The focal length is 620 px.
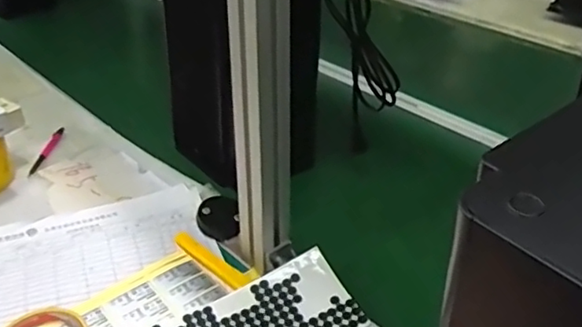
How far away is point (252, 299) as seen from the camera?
642 millimetres

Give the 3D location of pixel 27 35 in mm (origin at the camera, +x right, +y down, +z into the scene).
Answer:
(-692, -335, 1614)

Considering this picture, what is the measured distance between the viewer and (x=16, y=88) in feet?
3.640

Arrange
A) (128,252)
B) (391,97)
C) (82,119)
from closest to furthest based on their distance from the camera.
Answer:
1. (128,252)
2. (391,97)
3. (82,119)

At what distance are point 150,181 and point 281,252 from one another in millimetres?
243

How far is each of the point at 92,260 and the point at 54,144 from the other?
288 mm

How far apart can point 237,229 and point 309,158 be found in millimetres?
185

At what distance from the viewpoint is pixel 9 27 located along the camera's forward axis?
60.46 inches

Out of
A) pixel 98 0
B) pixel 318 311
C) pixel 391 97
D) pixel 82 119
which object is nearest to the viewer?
pixel 318 311

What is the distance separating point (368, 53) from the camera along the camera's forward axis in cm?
76.9

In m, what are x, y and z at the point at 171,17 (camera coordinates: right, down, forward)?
(-0.156, -0.191, 0.804)

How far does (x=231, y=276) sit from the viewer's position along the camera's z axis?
26.79 inches

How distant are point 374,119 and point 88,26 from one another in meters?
1.108

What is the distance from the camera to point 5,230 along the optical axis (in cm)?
72.3

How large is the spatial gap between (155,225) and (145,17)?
1103 millimetres

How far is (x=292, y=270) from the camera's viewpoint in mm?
660

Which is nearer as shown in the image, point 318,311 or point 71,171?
point 318,311

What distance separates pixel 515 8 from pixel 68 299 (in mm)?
1289

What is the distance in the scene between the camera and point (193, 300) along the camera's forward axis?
2.115 ft

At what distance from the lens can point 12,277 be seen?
26.37 inches

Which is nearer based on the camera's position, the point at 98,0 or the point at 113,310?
the point at 113,310

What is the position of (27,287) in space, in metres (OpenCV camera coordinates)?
(-0.280, 0.132, 0.656)

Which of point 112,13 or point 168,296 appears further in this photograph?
point 112,13
